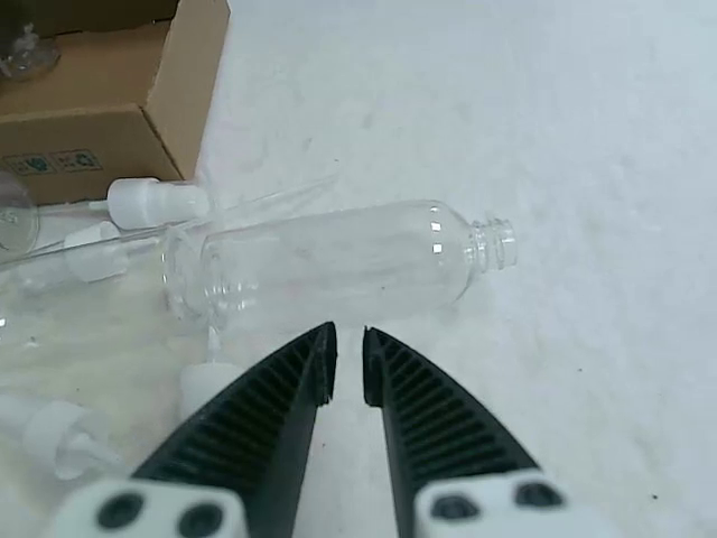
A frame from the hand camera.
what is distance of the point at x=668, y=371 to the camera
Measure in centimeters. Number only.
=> 20.1
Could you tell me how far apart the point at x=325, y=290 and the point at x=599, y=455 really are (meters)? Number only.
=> 0.128
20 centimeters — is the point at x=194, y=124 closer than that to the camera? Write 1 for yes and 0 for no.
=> 0
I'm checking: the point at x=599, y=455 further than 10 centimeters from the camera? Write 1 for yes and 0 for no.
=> 1
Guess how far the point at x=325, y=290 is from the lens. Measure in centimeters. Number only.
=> 23.1
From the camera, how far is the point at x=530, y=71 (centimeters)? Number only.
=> 30.8
